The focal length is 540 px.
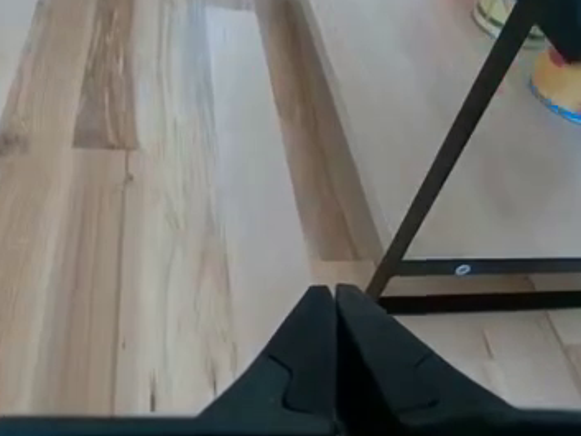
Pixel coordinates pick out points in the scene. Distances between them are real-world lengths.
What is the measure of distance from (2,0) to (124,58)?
115mm

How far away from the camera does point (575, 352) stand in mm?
283

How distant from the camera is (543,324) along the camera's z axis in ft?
0.959

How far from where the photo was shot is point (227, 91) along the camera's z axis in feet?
1.252

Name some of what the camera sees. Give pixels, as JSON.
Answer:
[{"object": "pale shelf", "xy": [450, 119]}]

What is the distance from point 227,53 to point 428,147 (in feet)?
0.622

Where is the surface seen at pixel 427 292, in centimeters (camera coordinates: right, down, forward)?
(7.3, 4.0, 28.9)

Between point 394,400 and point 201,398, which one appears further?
point 201,398

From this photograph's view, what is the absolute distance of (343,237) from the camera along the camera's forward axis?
1.012ft

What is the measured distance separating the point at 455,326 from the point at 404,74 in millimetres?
168

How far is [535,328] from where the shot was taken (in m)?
0.289

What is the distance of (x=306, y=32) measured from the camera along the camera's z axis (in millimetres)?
458

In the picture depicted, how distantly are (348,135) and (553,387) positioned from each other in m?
0.168

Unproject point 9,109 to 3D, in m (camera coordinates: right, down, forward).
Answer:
(-0.176, -0.068, 0.325)

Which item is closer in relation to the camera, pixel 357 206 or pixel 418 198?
pixel 418 198

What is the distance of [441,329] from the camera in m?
0.277

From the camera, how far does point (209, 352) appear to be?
0.245 m
